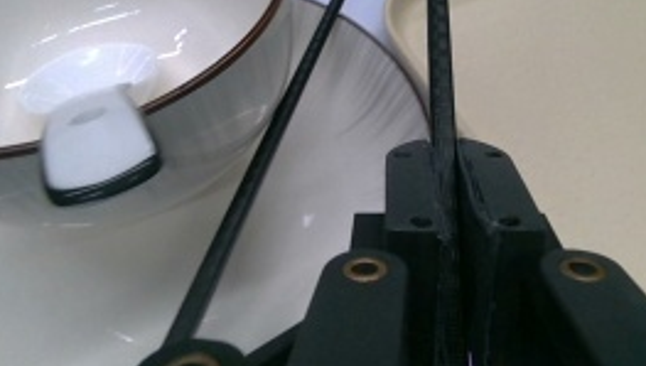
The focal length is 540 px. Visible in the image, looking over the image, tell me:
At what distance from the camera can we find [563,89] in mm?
198

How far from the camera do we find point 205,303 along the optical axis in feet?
0.523

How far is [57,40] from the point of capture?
182 millimetres

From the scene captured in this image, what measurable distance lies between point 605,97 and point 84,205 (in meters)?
0.185

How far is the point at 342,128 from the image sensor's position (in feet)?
0.617

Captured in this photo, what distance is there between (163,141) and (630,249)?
0.459 feet

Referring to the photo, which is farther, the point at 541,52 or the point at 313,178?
the point at 541,52

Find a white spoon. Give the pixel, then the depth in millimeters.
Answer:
[94, 136], 93 millimeters

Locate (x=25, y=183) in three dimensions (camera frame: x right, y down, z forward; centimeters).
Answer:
(-6.1, 0.0, 11.8)

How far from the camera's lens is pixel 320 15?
19.3 centimetres

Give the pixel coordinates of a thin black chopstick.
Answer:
(435, 20)

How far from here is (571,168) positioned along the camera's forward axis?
0.178 meters

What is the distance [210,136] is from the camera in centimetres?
13.0

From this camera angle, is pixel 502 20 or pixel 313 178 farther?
pixel 502 20

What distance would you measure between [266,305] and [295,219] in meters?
0.029

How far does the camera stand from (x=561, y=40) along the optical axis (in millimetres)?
213

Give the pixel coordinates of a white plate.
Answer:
[359, 94]

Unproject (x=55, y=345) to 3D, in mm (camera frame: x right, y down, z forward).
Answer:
(-74, 45, 160)

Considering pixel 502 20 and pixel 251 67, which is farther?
pixel 502 20
